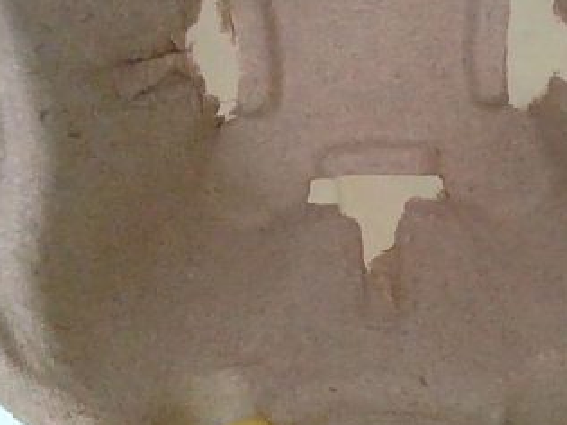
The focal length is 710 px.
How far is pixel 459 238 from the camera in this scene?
0.108 meters

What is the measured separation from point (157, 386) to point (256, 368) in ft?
0.042

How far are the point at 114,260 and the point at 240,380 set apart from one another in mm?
23

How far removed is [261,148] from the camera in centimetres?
11.2

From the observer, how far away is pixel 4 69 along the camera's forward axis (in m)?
0.077

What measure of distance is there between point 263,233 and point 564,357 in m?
0.048

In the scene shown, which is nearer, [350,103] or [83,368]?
[83,368]

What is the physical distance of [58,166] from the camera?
83 mm

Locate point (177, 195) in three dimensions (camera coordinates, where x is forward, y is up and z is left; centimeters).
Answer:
(10.6, 0.2, 1.5)

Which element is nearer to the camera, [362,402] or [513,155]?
[362,402]

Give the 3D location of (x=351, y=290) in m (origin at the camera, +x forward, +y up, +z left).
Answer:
(0.100, -0.011, -0.010)

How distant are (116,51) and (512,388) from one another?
64 millimetres

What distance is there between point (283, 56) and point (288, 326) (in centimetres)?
4.1

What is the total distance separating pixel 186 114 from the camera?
104 millimetres

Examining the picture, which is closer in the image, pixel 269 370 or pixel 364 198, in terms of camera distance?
pixel 269 370

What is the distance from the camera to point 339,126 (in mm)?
112

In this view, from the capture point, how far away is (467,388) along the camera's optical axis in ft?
0.277

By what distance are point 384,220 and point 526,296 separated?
0.028 meters

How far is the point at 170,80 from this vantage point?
101mm

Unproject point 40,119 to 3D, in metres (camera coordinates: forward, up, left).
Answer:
(0.079, 0.010, 0.026)

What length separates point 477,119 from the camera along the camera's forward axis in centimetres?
10.9
